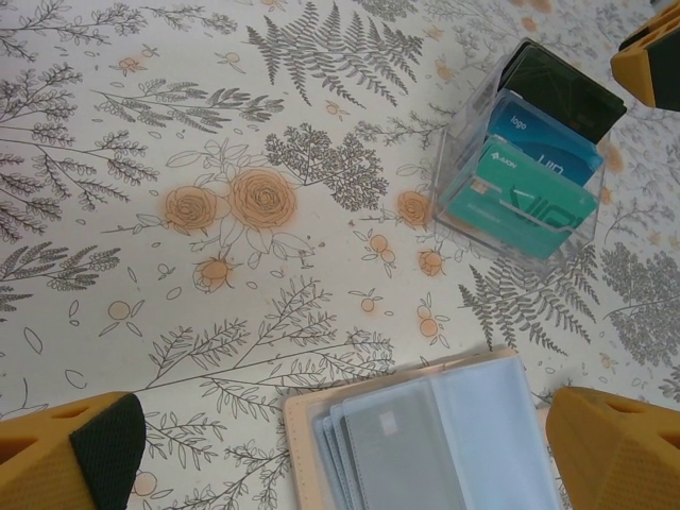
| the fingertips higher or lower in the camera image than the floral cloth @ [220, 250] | Lower. |
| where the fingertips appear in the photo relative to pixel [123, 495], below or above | Above. |
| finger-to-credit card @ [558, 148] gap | 26.6 centimetres. |
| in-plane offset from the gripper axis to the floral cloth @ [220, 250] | Left 6.6 centimetres and down 2.3 centimetres. |
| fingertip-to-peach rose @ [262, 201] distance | 17.4 centimetres. |
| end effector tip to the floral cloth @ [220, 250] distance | 15.4 centimetres. |
